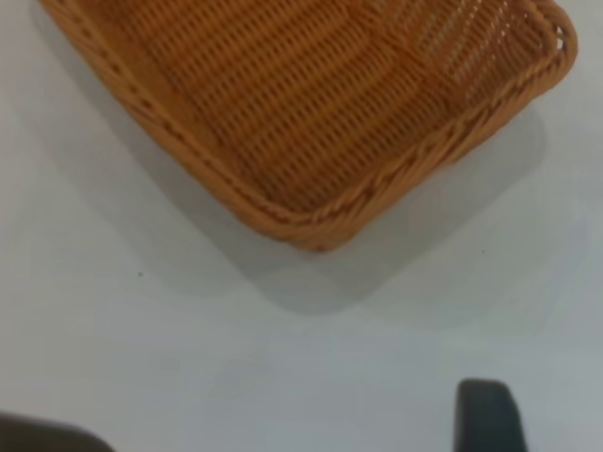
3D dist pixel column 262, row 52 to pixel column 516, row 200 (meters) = 0.177
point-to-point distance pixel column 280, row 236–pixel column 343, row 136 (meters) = 0.137
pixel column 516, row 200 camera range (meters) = 0.463
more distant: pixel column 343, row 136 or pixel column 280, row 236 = pixel column 343, row 136
